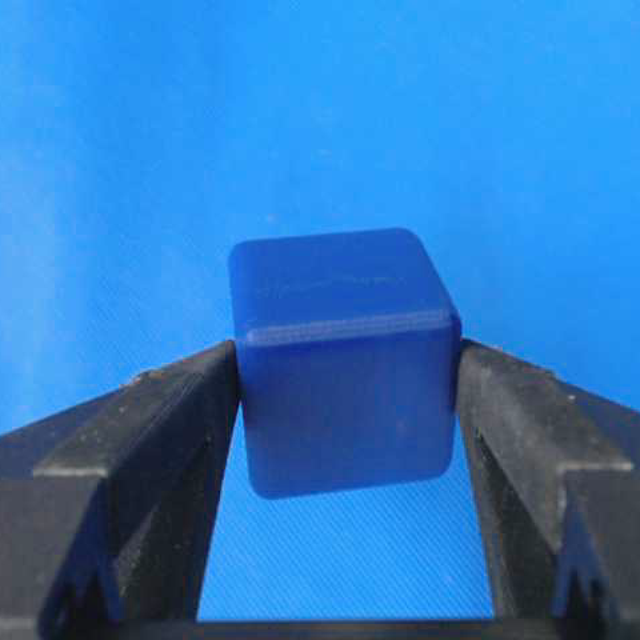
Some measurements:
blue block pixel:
(342, 362)
